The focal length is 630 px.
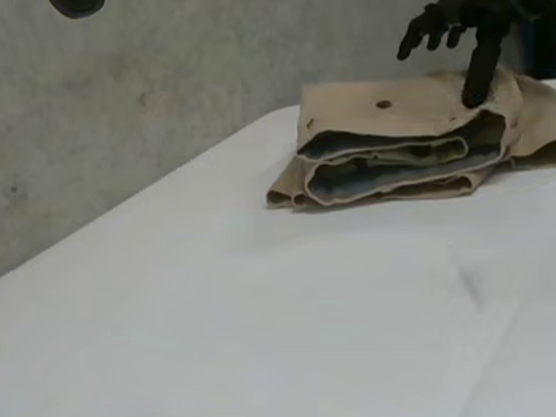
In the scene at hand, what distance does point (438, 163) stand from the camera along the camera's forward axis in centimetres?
55.1

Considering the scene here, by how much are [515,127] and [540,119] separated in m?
0.026

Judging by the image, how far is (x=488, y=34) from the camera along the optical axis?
0.574 m

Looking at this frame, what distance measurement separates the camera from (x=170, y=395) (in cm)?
40.7

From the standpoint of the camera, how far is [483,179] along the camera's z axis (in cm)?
54.1

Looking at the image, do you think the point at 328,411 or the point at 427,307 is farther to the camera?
the point at 427,307

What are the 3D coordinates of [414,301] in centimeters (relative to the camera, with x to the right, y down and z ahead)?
(9.0, 6.0, 41.4)

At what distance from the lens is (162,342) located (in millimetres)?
467

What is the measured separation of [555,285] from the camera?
1.245ft

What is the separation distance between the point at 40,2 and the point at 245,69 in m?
0.329

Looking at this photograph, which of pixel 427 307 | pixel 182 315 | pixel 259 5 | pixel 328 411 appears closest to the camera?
pixel 328 411

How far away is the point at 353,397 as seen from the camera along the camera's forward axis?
351 millimetres

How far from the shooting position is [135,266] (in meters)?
0.610

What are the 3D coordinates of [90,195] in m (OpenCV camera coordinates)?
(-0.225, -0.017, 0.774)

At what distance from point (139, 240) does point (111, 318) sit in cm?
15.3

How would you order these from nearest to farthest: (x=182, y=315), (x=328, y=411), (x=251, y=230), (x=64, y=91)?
1. (x=328, y=411)
2. (x=182, y=315)
3. (x=251, y=230)
4. (x=64, y=91)

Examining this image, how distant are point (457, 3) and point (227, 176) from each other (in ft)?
1.111

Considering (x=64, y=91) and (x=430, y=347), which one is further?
(x=64, y=91)

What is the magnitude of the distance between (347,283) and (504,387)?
0.158 metres

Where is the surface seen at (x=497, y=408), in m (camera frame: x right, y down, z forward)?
(0.108, 0.098, 0.309)

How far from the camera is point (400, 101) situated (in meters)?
0.598

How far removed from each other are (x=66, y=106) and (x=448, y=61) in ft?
3.145

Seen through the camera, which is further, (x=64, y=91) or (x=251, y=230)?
(x=64, y=91)
